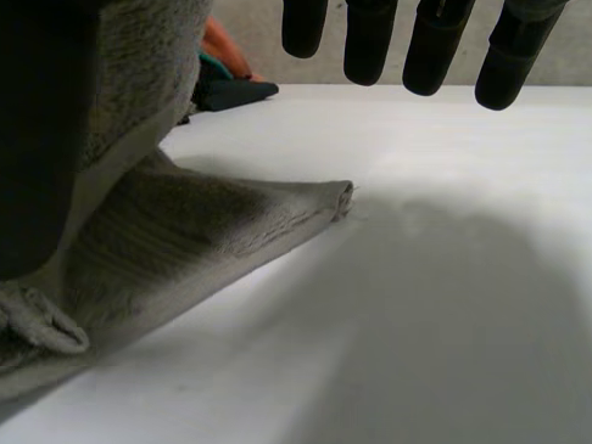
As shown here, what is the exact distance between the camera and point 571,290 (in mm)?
147

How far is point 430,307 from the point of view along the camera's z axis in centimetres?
14.4

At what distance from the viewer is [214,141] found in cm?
34.2

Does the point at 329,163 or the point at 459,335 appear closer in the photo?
the point at 459,335

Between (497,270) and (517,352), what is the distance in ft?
0.132

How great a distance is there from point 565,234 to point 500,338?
0.073 meters

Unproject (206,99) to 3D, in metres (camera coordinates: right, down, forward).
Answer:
(-0.083, -0.113, 0.442)

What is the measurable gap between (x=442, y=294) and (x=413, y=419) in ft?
0.165

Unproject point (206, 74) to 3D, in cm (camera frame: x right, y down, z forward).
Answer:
(-8.5, -14.0, 45.5)

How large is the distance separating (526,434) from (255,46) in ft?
2.258

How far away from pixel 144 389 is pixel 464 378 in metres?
0.080

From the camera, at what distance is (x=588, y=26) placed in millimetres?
506

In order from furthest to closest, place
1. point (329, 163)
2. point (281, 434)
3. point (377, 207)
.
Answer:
point (329, 163)
point (377, 207)
point (281, 434)

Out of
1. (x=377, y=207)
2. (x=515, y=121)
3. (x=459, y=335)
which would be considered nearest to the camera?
(x=459, y=335)

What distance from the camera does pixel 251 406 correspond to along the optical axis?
114 millimetres

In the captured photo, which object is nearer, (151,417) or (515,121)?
(151,417)

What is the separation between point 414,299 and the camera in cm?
14.8

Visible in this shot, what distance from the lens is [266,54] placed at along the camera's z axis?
705 millimetres

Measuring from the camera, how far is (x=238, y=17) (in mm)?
706

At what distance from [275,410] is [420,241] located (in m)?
0.094

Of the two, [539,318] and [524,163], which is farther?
[524,163]

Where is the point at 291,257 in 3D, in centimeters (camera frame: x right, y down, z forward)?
(-0.2, 1.3, 17.7)

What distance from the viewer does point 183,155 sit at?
1.029ft
